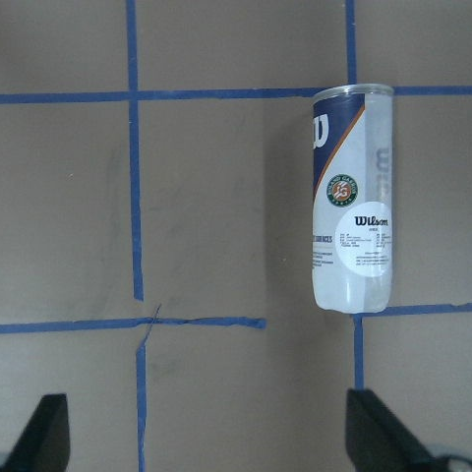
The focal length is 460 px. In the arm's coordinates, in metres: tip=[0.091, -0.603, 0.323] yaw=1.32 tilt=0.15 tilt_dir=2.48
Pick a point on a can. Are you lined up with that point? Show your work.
Can: pixel (352, 117)
Spot straight below the gripper: (166, 302)
Offset right in the picture ≈ 0.172 m
Offset up in the picture ≈ 0.175 m
Picture right, in the arm's axes = (cos(yaw), sin(yaw)) = (cos(1.32), sin(1.32)) = (0.248, 0.969)
Picture up, in the arm's axes = (-sin(yaw), cos(yaw)) = (-0.969, 0.248)
Move = offset right × picture right + offset up × picture up = 0.172 × (0.248, 0.969) + 0.175 × (-0.969, 0.248) = (-0.127, 0.210) m
New position = tip + move = (0.091, -0.603) + (-0.127, 0.210) = (-0.036, -0.393) m
Distance to move = √((-0.127)² + 0.210²) = 0.245 m
Lined up (within 0.02 m)? 0.245 ≥ 0.02, so no
